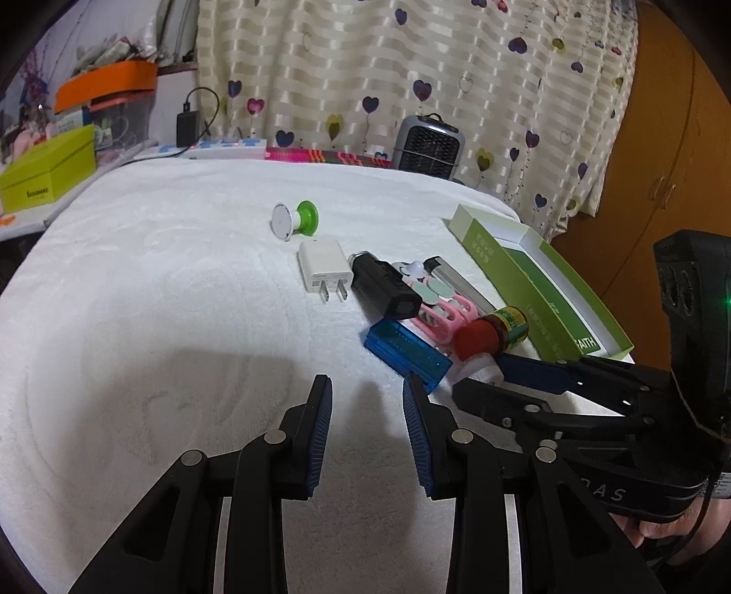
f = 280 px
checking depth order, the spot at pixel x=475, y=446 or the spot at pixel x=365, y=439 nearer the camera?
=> the spot at pixel x=475, y=446
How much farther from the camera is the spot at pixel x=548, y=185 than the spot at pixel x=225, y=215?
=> Depth difference is 53.0 centimeters.
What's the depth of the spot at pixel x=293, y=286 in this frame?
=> It's roughly 19.7 centimeters from the lens.
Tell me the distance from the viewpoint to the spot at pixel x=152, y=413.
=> It's roughly 10.5 centimeters from the lens.
